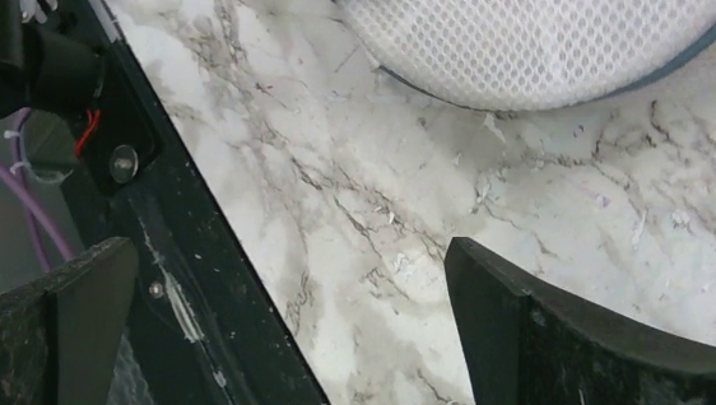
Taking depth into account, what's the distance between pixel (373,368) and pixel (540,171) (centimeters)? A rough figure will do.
15 centimeters
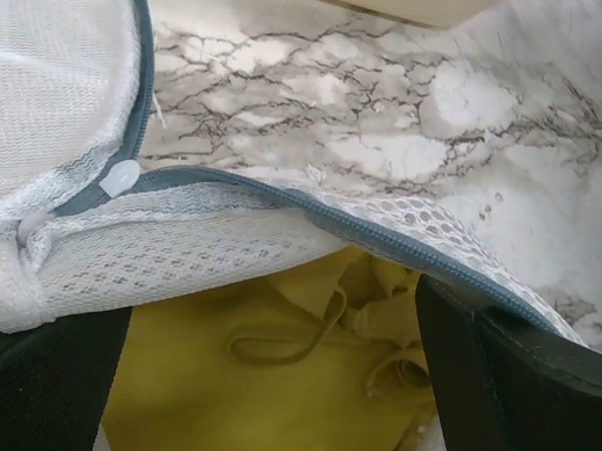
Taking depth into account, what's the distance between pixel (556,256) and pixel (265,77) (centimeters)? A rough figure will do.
21 centimeters
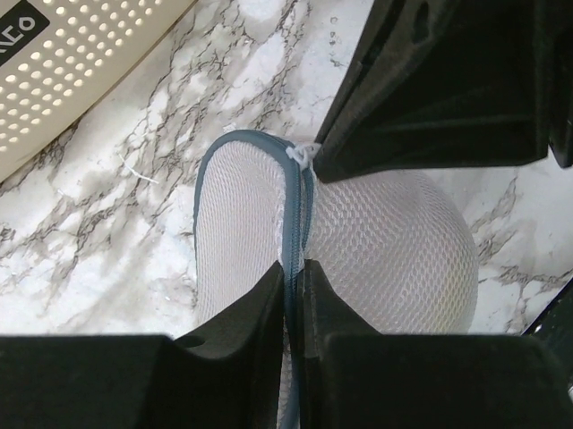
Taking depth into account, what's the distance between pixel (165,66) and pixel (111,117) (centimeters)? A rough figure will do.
6 centimeters
